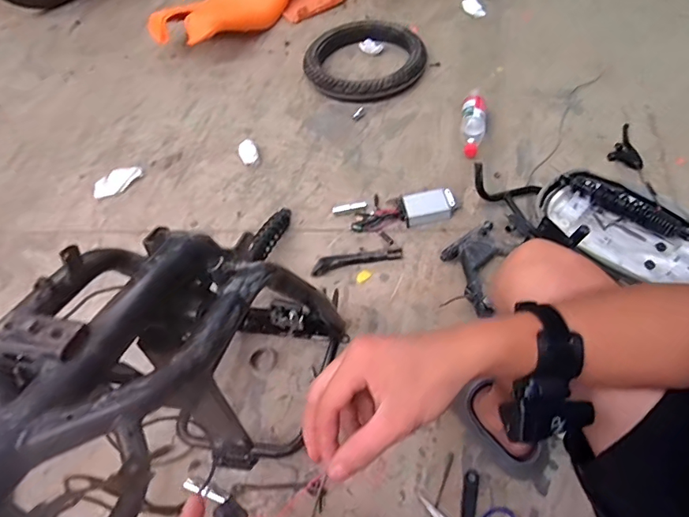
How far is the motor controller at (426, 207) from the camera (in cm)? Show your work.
Edge pixels: (403, 212), (456, 200)
Real size ≈ 12.8 cm
Apparent size = √((456 − 403)² + (212 − 200)²) = 54 px
Focal length ≈ 460 px
Depth = focal length × real size / apparent size = 460 × 12.8 / 54 = 109.0 cm
